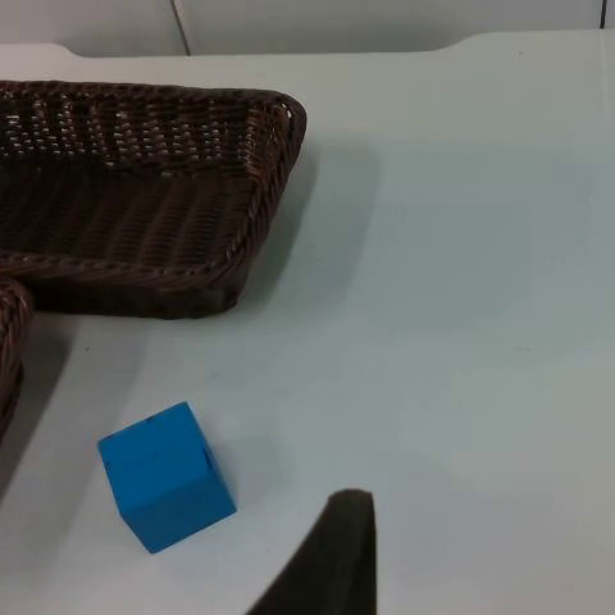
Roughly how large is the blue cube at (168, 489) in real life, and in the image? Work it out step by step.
True size ≈ 6.6 cm
Edge pixels: (137, 422), (189, 535)
Apparent size = √((189 − 137)² + (535 − 422)²) = 124 px
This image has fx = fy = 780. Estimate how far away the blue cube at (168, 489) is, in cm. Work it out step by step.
Depth = focal length × true size / apparent size = 780 × 6.6 / 124 = 41.5 cm
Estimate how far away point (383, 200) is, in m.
0.584
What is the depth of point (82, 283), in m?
0.468
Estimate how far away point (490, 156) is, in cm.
60.7
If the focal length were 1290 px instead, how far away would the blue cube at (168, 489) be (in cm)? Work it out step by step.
Depth = focal length × true size / apparent size = 1290 × 6.6 / 124 = 68.7 cm
